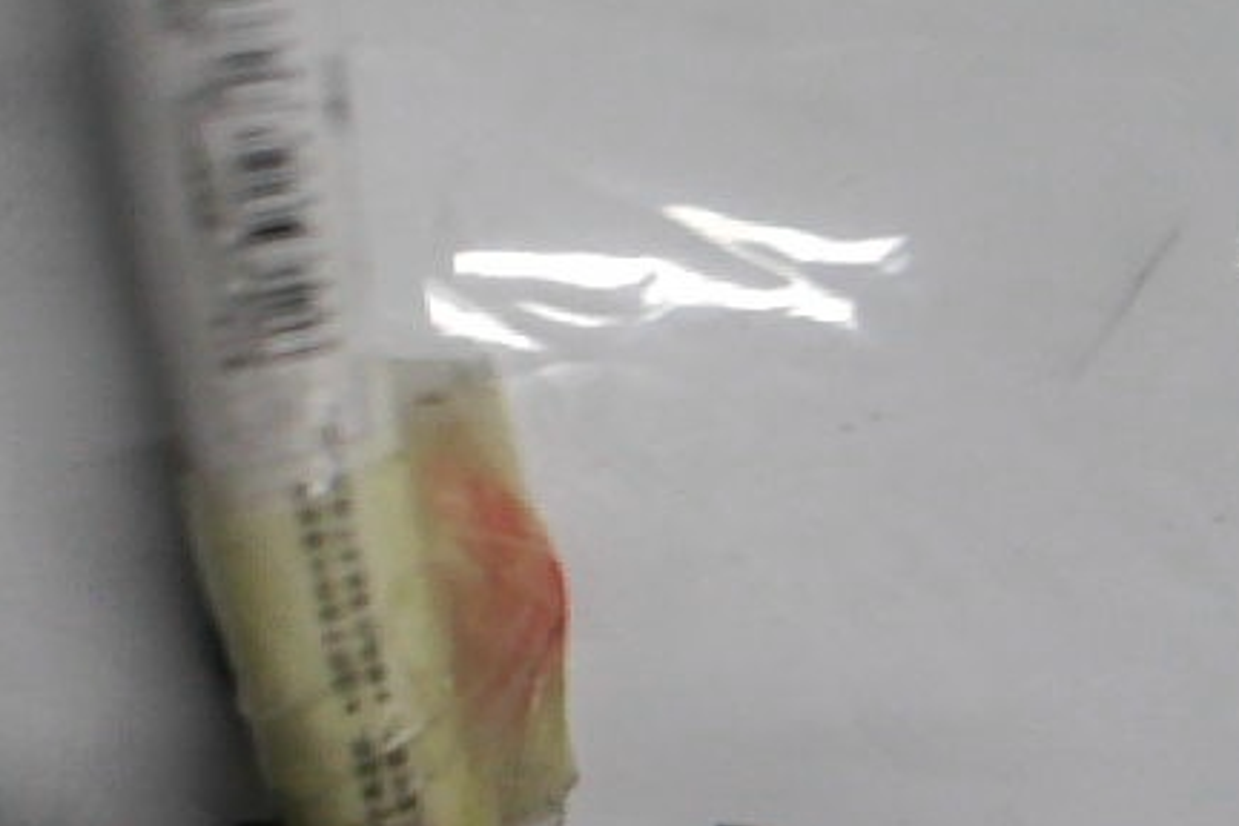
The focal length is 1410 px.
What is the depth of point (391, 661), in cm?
10.3
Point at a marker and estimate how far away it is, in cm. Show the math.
Position in the image: (302, 503)
Edge pixels: (212, 605), (422, 560)
Size in pixels = √((422 - 212)² + (605 - 560)²) = 215 px
True size ≈ 1.6 cm
Distance = focal length · true size / size in pixels = 1410 · 1.6 / 215 = 10.5 cm
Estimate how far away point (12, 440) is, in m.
0.120
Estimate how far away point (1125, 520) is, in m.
0.140
